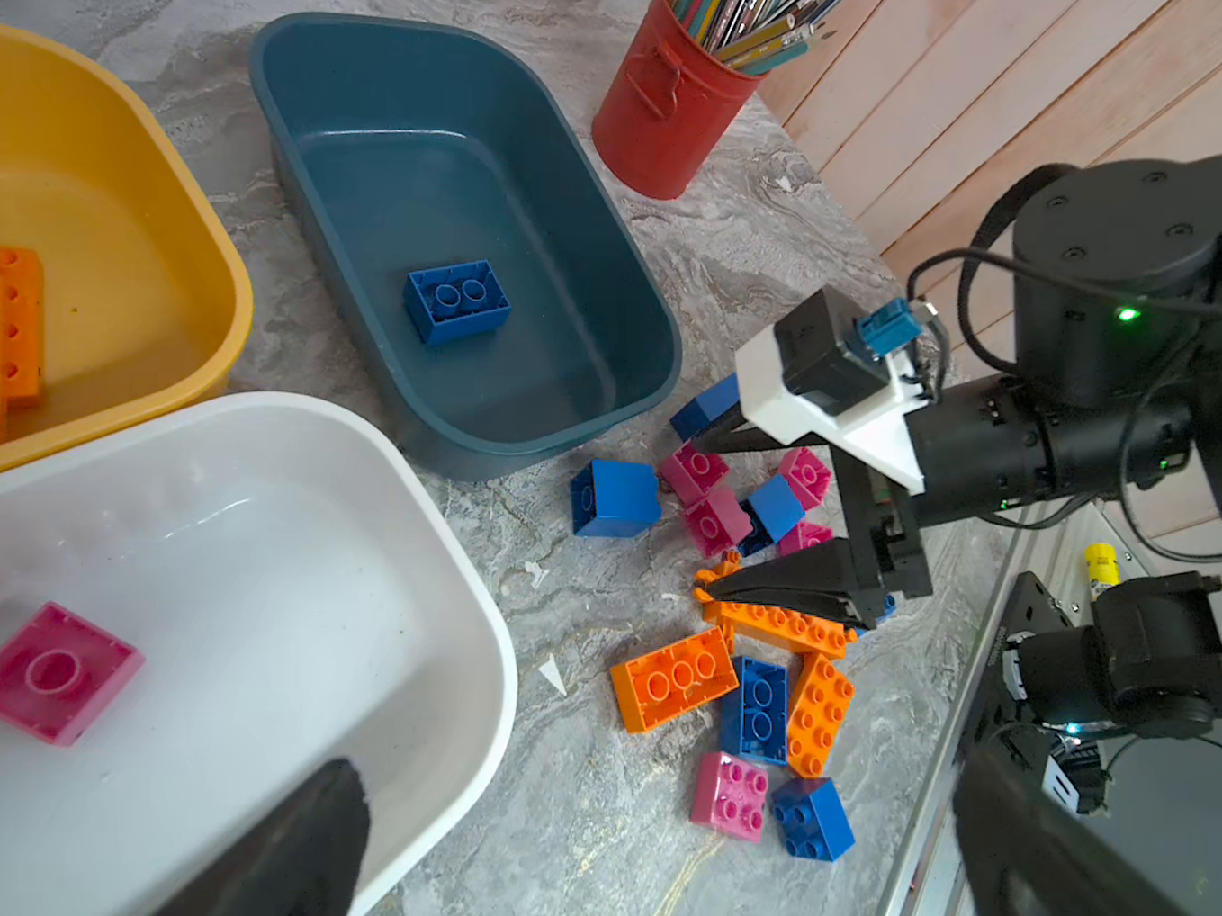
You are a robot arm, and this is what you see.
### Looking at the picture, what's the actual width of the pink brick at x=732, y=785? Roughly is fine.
That'd be about 4 centimeters.

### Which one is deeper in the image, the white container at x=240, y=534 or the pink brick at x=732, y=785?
The pink brick is farther.

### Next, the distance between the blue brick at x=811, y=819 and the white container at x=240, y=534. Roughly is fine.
Roughly 31 centimeters.

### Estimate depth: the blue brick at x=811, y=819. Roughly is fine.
It's 32 centimeters away.

